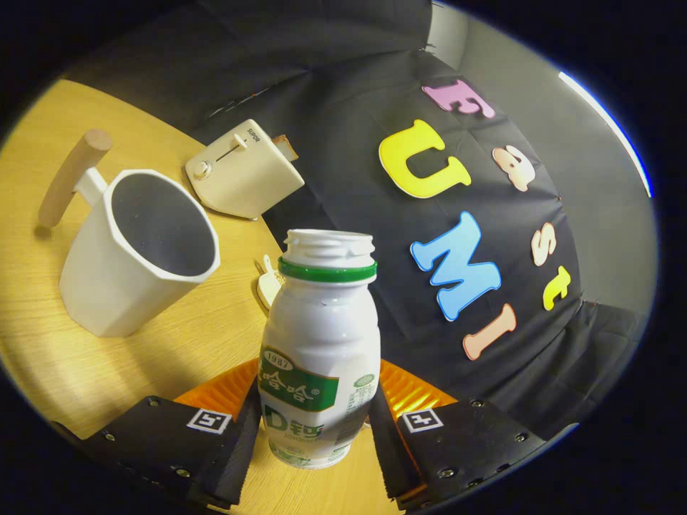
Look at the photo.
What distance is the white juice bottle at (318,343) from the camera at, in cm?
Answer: I'd estimate 8.2 cm.
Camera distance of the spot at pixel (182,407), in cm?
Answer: About 5.6 cm.
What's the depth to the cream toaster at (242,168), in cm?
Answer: The camera is 35.7 cm from the cream toaster at (242,168).
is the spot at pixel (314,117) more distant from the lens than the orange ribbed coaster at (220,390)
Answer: Yes
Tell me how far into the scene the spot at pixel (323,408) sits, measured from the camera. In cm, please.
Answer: Depth: 8.2 cm.
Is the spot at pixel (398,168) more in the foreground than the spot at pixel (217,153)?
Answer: No
